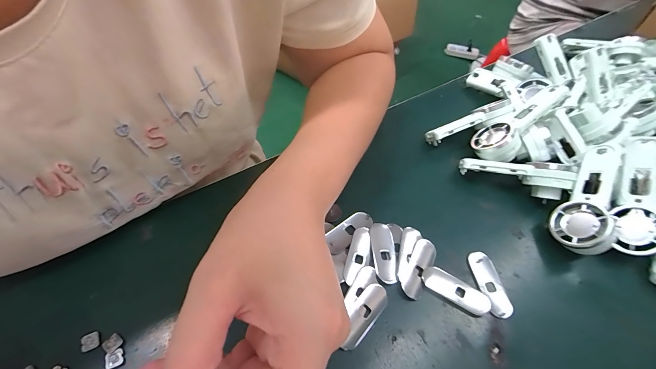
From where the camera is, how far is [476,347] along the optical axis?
0.705ft

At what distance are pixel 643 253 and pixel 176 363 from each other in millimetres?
329

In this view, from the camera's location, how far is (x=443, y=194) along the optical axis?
0.976 feet

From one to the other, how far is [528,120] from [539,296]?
0.163m

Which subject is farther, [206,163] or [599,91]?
[599,91]

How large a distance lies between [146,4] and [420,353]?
0.269 metres

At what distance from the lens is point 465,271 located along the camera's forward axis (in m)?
0.248

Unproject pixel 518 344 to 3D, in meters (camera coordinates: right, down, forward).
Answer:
(0.134, 0.112, 0.218)

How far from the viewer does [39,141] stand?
6.43 inches

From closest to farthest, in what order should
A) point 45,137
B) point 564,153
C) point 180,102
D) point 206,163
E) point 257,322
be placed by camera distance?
point 257,322 < point 45,137 < point 180,102 < point 206,163 < point 564,153

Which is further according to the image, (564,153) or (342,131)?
(564,153)

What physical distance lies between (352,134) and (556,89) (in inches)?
8.56

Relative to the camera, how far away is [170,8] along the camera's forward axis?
0.173 meters

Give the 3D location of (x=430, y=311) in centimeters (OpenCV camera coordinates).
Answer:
(7.6, 9.4, 23.0)

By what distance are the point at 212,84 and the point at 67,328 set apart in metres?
0.190

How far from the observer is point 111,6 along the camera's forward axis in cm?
16.0

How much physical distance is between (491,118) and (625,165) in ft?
0.363

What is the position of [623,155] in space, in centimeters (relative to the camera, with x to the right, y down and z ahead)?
(24.1, -2.3, 25.3)

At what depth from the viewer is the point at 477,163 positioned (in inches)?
11.21

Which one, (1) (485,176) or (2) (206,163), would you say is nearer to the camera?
(2) (206,163)

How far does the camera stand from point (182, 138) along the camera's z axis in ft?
0.717

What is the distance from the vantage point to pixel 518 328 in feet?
0.733

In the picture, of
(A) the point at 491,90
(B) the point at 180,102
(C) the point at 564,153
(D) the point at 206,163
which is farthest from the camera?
(A) the point at 491,90
